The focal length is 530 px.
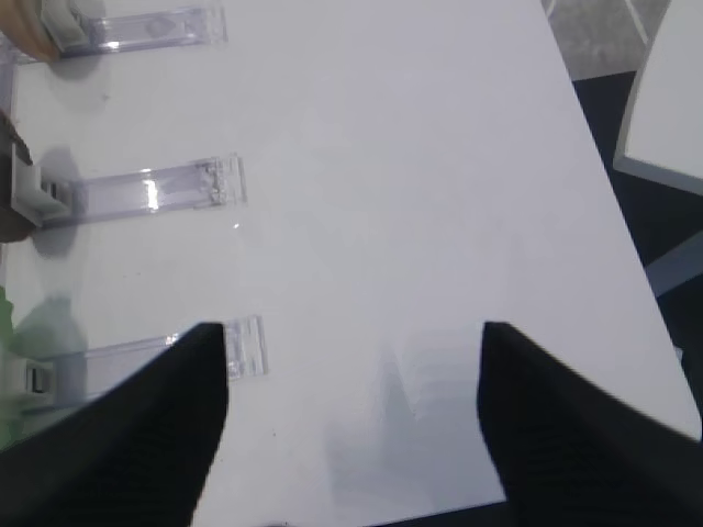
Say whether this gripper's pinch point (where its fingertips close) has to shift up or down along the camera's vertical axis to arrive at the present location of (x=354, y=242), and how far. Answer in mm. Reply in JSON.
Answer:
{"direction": "up", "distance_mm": 28}

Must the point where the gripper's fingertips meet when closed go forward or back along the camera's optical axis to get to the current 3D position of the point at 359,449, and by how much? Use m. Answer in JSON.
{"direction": "forward", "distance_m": 0.207}

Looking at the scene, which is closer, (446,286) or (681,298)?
(446,286)

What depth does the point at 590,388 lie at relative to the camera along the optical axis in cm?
8.9

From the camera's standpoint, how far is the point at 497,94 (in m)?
0.430

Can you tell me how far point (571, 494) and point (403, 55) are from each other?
412 millimetres

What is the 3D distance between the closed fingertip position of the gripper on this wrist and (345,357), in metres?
0.233

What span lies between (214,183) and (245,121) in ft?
0.190

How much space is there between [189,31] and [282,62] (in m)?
0.083

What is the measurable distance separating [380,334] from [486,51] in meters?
0.255

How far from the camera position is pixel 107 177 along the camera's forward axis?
1.290ft

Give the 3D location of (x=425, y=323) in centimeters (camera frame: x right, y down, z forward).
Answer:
(4.8, 5.2, 36.0)

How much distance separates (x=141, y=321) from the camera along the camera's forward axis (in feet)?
1.167

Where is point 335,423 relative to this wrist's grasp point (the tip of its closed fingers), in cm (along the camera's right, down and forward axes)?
(-1.1, 8.5, 21.2)

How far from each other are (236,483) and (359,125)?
0.867 feet

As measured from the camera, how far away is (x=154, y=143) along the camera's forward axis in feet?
1.329

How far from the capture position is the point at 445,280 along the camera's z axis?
1.221 feet

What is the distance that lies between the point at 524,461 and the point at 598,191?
0.349 metres

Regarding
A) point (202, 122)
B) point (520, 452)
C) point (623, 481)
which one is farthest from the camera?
point (202, 122)

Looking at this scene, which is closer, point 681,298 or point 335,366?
point 335,366

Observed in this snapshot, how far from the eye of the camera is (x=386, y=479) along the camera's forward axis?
323mm

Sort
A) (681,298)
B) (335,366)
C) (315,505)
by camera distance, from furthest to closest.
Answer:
(681,298) → (335,366) → (315,505)

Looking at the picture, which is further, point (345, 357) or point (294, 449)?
point (345, 357)

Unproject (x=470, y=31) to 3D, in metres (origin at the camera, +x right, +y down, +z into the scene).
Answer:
(0.097, -0.181, 0.453)

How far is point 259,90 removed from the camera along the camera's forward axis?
16.77 inches

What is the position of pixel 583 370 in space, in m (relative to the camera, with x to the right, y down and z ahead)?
(0.149, 0.081, 0.352)

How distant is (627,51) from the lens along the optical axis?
1.491m
